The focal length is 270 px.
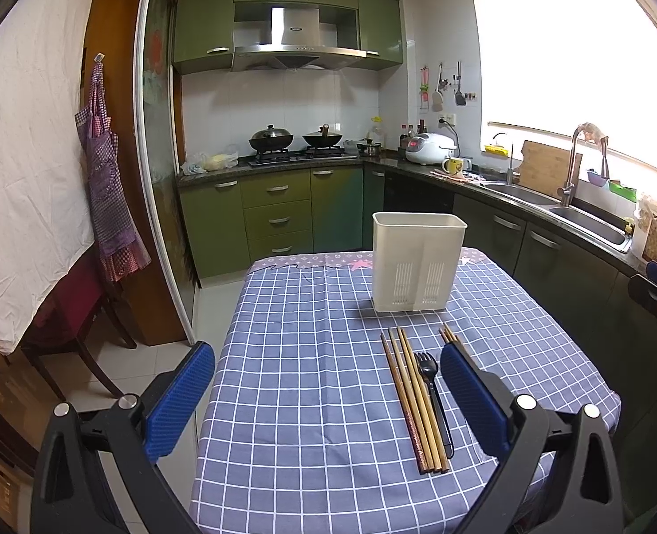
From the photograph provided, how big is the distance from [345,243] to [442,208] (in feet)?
3.23

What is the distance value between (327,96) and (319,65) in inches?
11.76

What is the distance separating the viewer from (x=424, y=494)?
0.614 ft

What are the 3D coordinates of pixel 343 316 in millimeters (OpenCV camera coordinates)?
(24, 83, 451)

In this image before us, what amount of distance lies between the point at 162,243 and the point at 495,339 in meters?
1.25

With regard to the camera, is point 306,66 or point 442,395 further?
point 306,66

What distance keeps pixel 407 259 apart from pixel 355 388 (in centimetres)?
20.3

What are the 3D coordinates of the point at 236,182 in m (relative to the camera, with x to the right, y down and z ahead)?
(-0.577, -0.534, 1.597)

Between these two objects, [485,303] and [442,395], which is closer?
[442,395]

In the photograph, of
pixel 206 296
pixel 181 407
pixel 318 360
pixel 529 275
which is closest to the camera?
pixel 181 407

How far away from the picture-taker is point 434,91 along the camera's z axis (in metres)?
1.64

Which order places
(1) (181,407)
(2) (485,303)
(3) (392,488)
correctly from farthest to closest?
(2) (485,303)
(3) (392,488)
(1) (181,407)

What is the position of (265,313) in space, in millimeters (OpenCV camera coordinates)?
(-109, 81, 462)

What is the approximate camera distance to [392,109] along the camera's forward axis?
2.04 m

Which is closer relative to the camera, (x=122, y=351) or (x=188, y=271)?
(x=122, y=351)

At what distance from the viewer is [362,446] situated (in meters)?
0.25

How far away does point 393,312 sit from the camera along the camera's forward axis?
0.46 meters

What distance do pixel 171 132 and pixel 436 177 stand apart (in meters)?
1.66

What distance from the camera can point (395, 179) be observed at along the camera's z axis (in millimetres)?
1538

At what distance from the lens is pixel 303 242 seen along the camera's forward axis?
1974 mm

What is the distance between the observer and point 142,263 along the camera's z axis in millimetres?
1080

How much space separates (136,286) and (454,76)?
7.729 feet

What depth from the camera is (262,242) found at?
1861 millimetres
